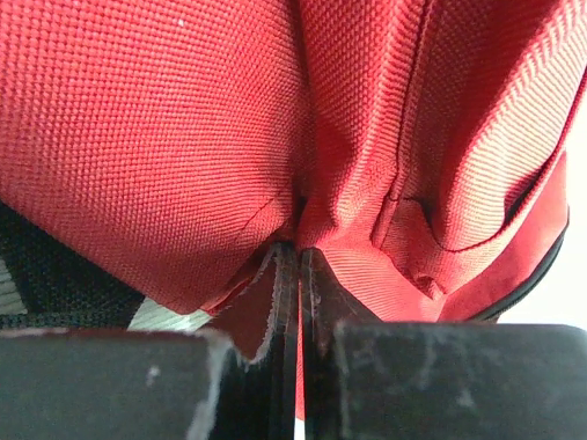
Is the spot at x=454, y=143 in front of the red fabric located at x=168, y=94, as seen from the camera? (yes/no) No.
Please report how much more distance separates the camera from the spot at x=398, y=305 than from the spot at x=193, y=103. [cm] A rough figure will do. 9
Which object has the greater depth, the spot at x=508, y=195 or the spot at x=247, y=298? spot at x=508, y=195
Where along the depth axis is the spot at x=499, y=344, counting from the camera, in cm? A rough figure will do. 3
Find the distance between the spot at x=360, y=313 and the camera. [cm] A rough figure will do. 9
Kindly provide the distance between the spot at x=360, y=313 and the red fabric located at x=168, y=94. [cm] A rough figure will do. 6
